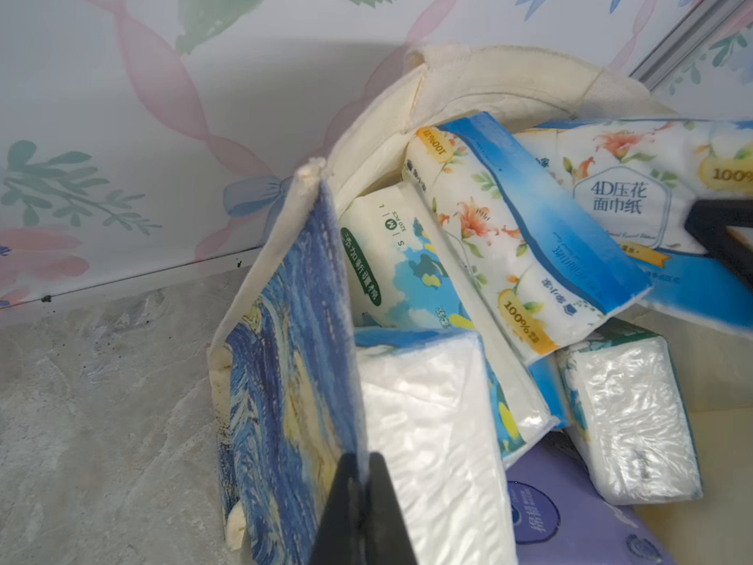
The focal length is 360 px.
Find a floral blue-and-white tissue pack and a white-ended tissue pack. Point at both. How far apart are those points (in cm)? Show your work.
Floral blue-and-white tissue pack: pixel (638, 168), depth ≈ 19.7 cm
White-ended tissue pack: pixel (631, 432), depth ≈ 21.2 cm
Difference across the image ≈ 14.1 cm
Depth difference = 21.2 − 19.7 = 1.5 cm
Distance = √(difference across the image² + depth difference²) = √(14.1² + 1.5²) = 14.2 cm
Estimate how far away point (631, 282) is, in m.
0.172
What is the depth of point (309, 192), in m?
0.115
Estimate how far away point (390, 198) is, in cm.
20.4
